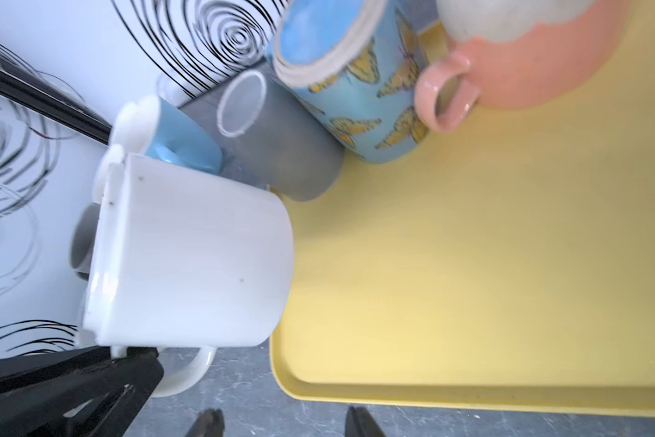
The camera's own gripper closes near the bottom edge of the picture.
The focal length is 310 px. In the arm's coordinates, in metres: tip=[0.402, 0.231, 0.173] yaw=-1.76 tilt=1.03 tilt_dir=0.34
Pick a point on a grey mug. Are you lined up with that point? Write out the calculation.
Grey mug: at (278, 134)
Going straight down, the gripper lands at: (426, 396)
Error right in the image: about -0.057 m
Error up in the image: about 0.173 m
Image right, in the arm's axes = (cos(yaw), sin(yaw)) = (cos(-1.76), sin(-1.76)) = (-0.188, -0.982)
Image up, in the arm's axes = (-sin(yaw), cos(yaw)) = (0.982, -0.188)
Move = error right * image right + error up * image up = -0.057 * (-0.188, -0.982) + 0.173 * (0.982, -0.188) = (0.181, 0.023) m
Target = tip + move = (0.402, 0.231) + (0.181, 0.023) = (0.583, 0.254) m
Distance to move = sqrt(0.181^2 + 0.023^2) = 0.182 m
Lined up (within 0.02 m)? 0.182 >= 0.02, so no
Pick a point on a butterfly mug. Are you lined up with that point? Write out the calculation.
Butterfly mug: at (354, 66)
Going straight down, the gripper lands at: (426, 396)
Error right in the image: about 0.017 m (as if seen from straight overhead; perspective puts the point's pixel left of the landing spot)
Error up in the image: about 0.167 m
Image right, in the arm's axes = (cos(yaw), sin(yaw)) = (cos(-1.76), sin(-1.76)) = (-0.188, -0.982)
Image up, in the arm's axes = (-sin(yaw), cos(yaw)) = (0.982, -0.188)
Move = error right * image right + error up * image up = 0.017 * (-0.188, -0.982) + 0.167 * (0.982, -0.188) = (0.161, -0.048) m
Target = tip + move = (0.402, 0.231) + (0.161, -0.048) = (0.563, 0.183) m
Distance to move = sqrt(0.161^2 + (-0.048)^2) = 0.168 m
Lined up (within 0.02 m)? 0.168 >= 0.02, so no
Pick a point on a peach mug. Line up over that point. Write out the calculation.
Peach mug: at (522, 42)
Going straight down, the gripper lands at: (426, 396)
Error right in the image: about 0.093 m
Error up in the image: about 0.165 m
Image right, in the arm's axes = (cos(yaw), sin(yaw)) = (cos(-1.76), sin(-1.76)) = (-0.188, -0.982)
Image up, in the arm's axes = (-sin(yaw), cos(yaw)) = (0.982, -0.188)
Move = error right * image right + error up * image up = 0.093 * (-0.188, -0.982) + 0.165 * (0.982, -0.188) = (0.145, -0.122) m
Target = tip + move = (0.402, 0.231) + (0.145, -0.122) = (0.547, 0.109) m
Distance to move = sqrt(0.145^2 + (-0.122)^2) = 0.189 m
Already lined up (within 0.02 m)? 0.189 >= 0.02, so no
